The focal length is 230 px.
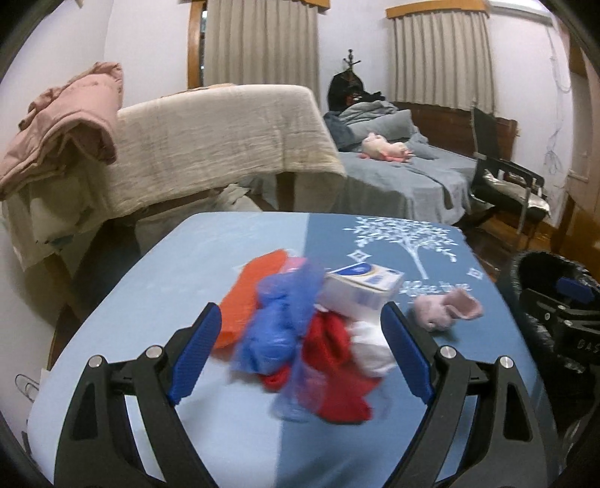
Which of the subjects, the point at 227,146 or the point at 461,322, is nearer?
the point at 461,322

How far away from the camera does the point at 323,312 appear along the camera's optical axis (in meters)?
0.191

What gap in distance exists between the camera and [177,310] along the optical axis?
240 mm

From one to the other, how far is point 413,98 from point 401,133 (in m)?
1.550

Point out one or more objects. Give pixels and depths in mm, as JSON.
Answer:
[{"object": "white-and-blue carton", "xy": [360, 291], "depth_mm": 173}, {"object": "crumpled blue plastic bag", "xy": [276, 323], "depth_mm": 159}, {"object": "red cloth", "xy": [334, 360], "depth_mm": 156}, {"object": "white wad", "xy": [369, 351], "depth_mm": 145}, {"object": "bench", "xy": [158, 300], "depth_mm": 252}]

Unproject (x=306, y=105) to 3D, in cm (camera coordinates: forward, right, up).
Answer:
(58.5, 1.2, 41.2)

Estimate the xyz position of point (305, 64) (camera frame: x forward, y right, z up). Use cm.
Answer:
(224.1, 4.3, 228.6)

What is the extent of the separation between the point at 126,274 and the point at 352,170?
1.014 metres

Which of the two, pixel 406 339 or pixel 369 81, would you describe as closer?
pixel 406 339

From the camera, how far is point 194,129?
1.580 ft

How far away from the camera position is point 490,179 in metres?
1.022

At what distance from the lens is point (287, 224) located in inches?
16.56

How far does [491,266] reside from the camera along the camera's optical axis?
3.456ft

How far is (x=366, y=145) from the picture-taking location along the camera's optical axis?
123.7cm

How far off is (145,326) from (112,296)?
0.343ft

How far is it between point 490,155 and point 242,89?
1479mm

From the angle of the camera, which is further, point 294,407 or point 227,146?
point 227,146

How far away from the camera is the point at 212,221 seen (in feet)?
1.476
